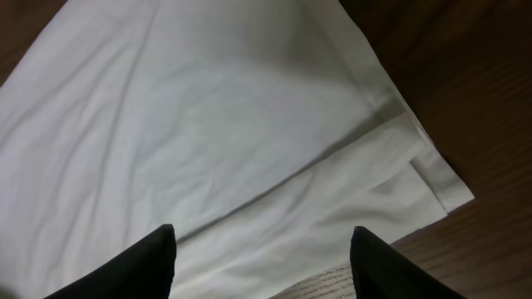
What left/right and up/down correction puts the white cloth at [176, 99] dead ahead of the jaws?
0.077m to the left, 0.012m up

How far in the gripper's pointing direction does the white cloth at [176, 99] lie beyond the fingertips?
approximately 0.160m

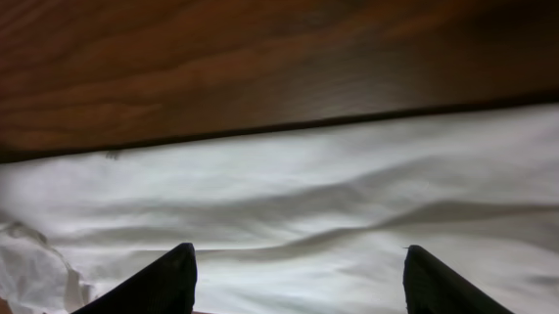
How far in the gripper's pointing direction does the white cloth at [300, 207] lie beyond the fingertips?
approximately 0.099m

